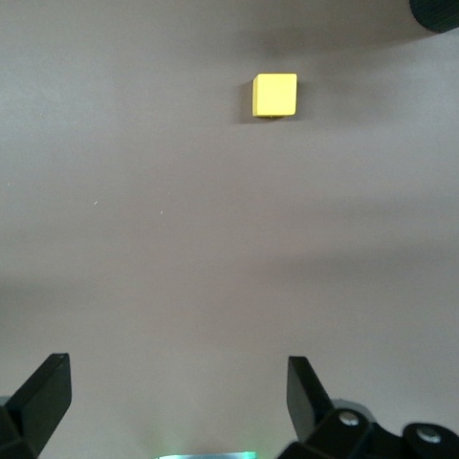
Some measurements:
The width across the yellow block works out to 55mm.
